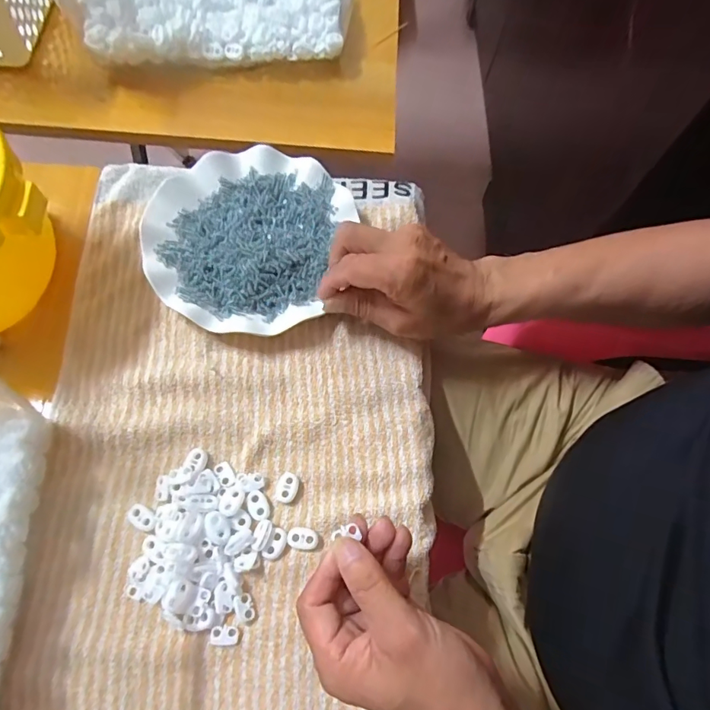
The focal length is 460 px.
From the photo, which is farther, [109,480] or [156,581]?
[109,480]

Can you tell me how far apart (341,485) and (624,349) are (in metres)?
0.306

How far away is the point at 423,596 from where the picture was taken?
12.34 inches

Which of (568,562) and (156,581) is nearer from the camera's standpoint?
(156,581)

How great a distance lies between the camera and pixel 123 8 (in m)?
0.476

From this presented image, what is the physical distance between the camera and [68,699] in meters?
0.276

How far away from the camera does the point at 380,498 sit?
34.1cm

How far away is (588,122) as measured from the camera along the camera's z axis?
1281mm

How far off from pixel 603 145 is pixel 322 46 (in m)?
1.090

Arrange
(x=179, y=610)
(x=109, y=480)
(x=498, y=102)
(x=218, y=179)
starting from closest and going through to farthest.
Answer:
(x=179, y=610), (x=109, y=480), (x=218, y=179), (x=498, y=102)

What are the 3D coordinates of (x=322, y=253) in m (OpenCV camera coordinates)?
(-0.029, -0.084, 0.401)

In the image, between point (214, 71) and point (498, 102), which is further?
point (498, 102)

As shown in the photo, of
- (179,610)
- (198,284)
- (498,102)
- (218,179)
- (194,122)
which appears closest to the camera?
(179,610)

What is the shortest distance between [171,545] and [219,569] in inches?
1.47

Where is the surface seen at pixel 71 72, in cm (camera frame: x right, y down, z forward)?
(-29.7, -29.1, 49.9)

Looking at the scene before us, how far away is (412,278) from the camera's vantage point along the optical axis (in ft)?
1.065

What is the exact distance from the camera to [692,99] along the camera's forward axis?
1.172m

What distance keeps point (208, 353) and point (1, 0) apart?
39.7 centimetres

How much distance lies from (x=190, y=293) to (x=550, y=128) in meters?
1.258

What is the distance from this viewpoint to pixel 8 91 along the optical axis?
1.586 feet

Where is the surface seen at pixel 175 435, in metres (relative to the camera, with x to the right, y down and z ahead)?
(-0.140, 0.064, 0.347)

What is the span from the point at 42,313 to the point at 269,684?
13.83 inches

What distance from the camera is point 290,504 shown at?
1.101 feet
